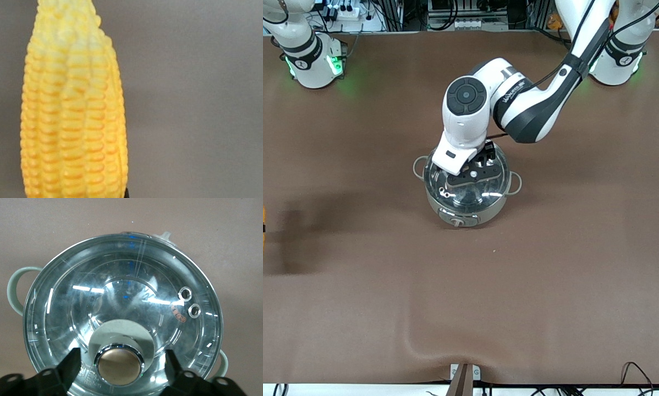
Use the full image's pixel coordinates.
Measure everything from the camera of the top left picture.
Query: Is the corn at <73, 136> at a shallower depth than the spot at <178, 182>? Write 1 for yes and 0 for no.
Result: 1
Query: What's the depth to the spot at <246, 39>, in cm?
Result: around 23.5 cm
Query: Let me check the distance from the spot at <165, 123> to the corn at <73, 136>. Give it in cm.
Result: around 14.8 cm
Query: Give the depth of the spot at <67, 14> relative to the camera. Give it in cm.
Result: around 12.2 cm
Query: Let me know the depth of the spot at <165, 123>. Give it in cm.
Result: around 25.9 cm
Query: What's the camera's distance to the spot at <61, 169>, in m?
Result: around 0.122 m
